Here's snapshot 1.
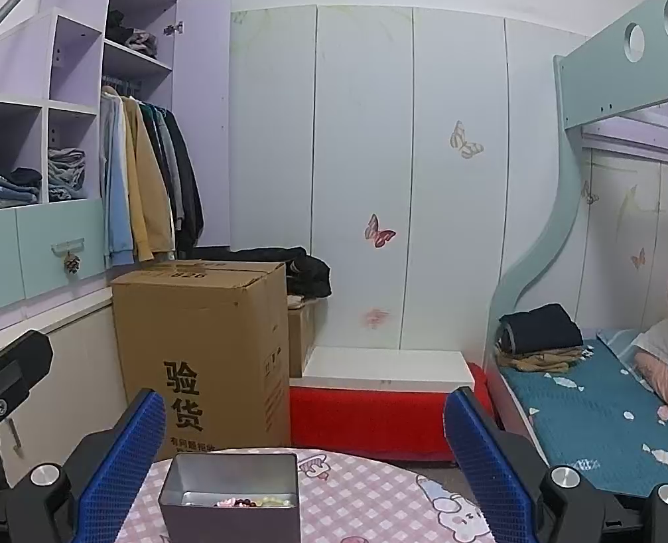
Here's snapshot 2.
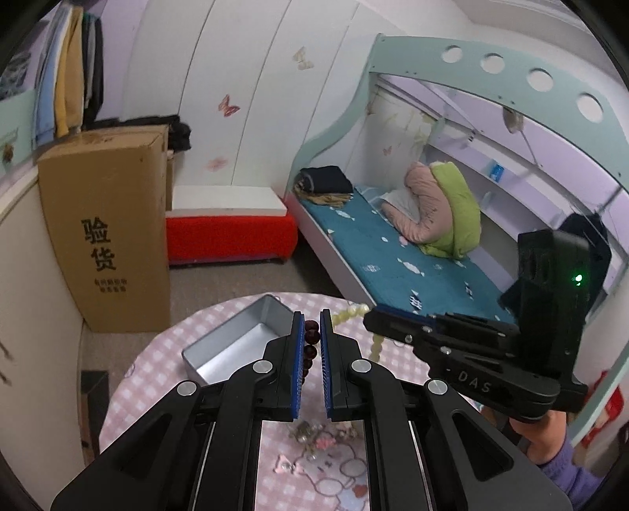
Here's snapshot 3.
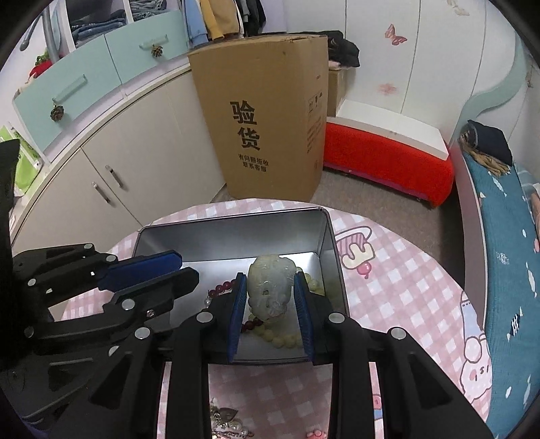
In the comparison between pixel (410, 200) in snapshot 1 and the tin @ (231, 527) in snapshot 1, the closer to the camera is the tin @ (231, 527) in snapshot 1.
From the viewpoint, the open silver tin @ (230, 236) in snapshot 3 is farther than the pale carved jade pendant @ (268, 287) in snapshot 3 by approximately 3.9 cm.
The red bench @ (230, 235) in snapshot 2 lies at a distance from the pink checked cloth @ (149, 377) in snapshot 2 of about 107.6 cm.
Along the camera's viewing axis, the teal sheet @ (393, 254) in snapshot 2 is 125.7 cm out.
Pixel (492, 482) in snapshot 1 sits 8.6 cm from the camera.
